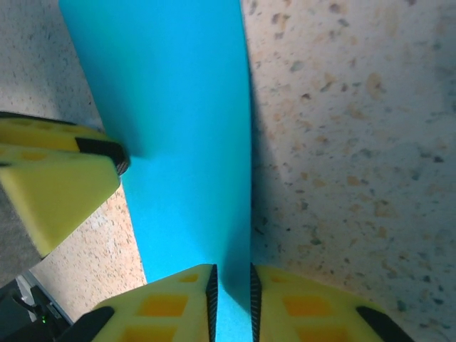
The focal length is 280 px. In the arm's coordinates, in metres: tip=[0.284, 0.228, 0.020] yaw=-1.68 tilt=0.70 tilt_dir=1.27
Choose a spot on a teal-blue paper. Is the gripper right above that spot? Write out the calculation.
Teal-blue paper: pixel (164, 62)
Where the gripper would land: (251, 262)
Error right in the picture ≈ -0.042 m
Error up in the picture ≈ 0.069 m
Picture right, in the arm's axes = (cos(yaw), sin(yaw)) = (cos(-1.68), sin(-1.68)) = (-0.109, -0.994)
Picture up, in the arm's axes = (-sin(yaw), cos(yaw)) = (0.994, -0.109)
Move = error right × picture right + error up × picture up = -0.042 × (-0.109, -0.994) + 0.069 × (0.994, -0.109) = (0.073, 0.034) m
New position = tip + move = (0.284, 0.228) + (0.073, 0.034) = (0.357, 0.262) m
Distance to move = √(0.073² + 0.034²) = 0.081 m
Lined up (within 0.02 m)? 0.081 ≥ 0.02, so no
